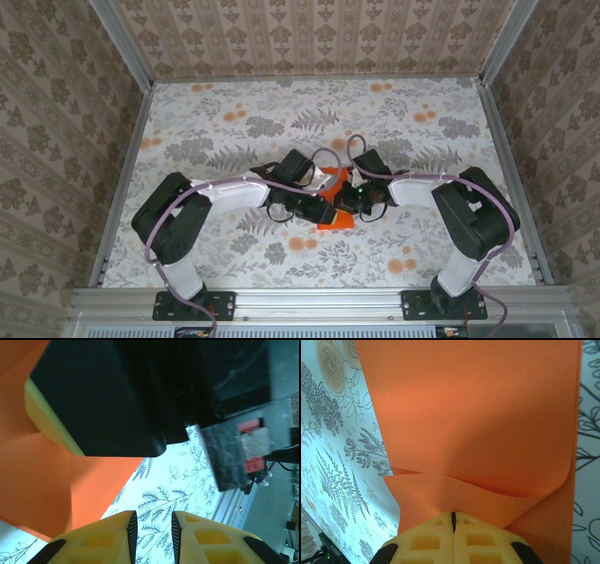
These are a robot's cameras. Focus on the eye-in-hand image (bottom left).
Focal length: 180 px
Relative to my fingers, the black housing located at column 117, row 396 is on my left.
